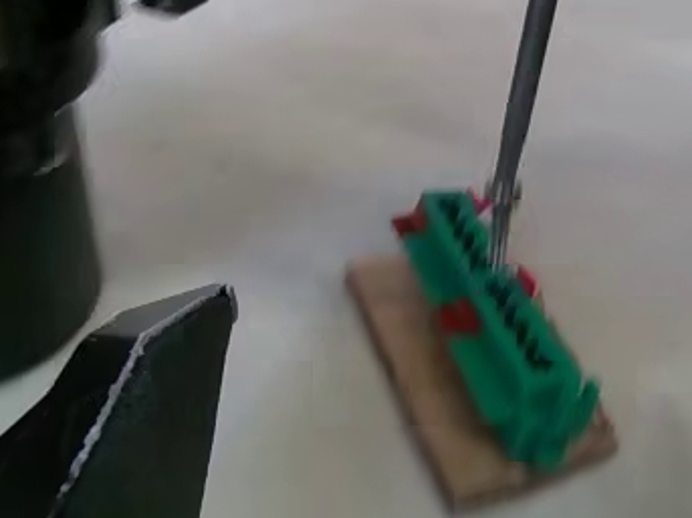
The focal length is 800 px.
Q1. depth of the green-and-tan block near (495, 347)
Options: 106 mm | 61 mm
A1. 106 mm

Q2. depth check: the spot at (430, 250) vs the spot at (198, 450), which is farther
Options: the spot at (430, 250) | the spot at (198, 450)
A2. the spot at (430, 250)

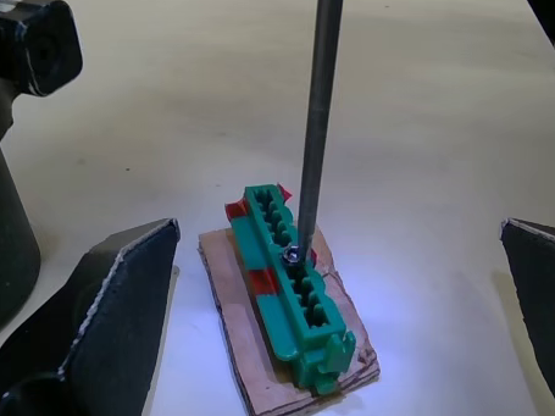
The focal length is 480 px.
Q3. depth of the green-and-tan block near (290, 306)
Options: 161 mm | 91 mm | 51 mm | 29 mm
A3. 91 mm

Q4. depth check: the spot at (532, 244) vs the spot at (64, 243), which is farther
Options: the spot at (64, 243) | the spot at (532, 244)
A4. the spot at (64, 243)

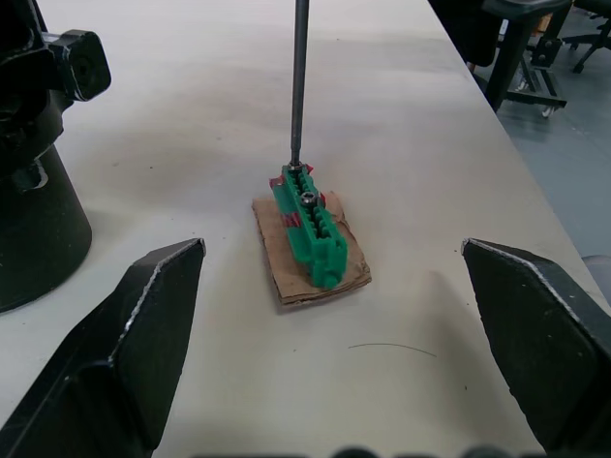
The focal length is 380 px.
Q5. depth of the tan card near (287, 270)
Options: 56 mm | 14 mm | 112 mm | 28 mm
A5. 112 mm

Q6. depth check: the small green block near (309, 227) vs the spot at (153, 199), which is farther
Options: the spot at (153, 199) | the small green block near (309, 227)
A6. the spot at (153, 199)

